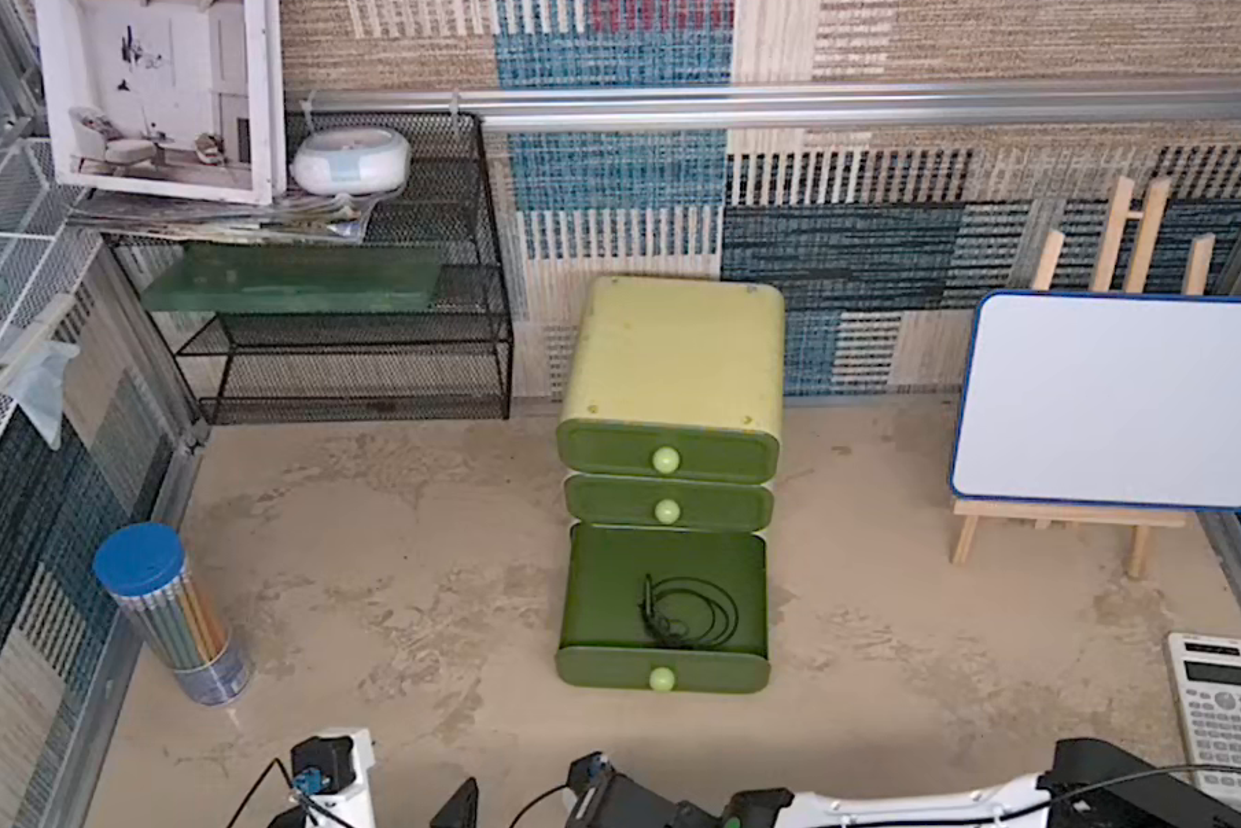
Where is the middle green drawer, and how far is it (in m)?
(621, 499), 0.983 m
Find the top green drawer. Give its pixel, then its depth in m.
(618, 451), 0.923 m
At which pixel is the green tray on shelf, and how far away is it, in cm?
(288, 284), 95.1 cm
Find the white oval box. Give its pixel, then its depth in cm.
(354, 158), 87.7 cm
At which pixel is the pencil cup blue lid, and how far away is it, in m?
(144, 567), 0.849 m
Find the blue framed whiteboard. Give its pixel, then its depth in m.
(1083, 397), 0.986 m
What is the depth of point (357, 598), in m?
1.066
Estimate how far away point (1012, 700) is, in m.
0.987
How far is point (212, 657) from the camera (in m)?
0.937
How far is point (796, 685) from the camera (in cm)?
100.3
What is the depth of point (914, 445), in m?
1.197
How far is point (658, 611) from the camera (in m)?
1.033
